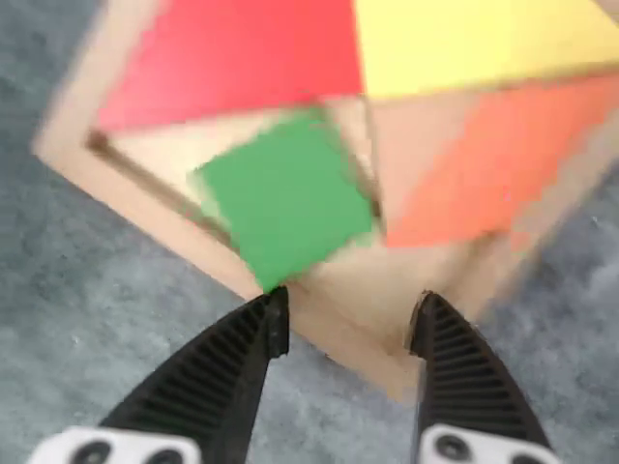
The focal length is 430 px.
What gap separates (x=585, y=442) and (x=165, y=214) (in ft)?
0.499

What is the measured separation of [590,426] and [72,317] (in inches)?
6.67

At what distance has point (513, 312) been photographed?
0.133m

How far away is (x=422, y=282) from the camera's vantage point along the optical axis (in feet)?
0.415

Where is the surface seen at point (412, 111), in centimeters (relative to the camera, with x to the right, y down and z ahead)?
(2.3, -3.0, 11.0)

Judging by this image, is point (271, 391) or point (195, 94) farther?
point (271, 391)

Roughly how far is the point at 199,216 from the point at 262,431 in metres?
0.075

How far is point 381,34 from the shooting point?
10.5 centimetres

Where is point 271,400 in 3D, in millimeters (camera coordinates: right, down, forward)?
(-15, 54, 140)

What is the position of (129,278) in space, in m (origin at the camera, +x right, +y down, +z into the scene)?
(-0.057, 0.014, 0.131)

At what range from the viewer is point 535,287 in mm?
131

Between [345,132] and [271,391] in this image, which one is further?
[271,391]

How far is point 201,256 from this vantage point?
0.396 feet

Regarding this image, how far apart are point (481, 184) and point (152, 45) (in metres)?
0.089

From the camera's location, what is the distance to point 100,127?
0.110 metres

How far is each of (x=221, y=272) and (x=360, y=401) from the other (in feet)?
0.204

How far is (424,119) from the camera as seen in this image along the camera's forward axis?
110 mm

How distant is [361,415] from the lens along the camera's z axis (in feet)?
0.464

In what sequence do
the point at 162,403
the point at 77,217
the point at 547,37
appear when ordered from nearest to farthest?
the point at 162,403 → the point at 547,37 → the point at 77,217

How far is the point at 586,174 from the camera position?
0.114 meters

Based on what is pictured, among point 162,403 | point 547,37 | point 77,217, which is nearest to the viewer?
point 162,403

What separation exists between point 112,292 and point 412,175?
9.4 centimetres

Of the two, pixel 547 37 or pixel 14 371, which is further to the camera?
pixel 14 371
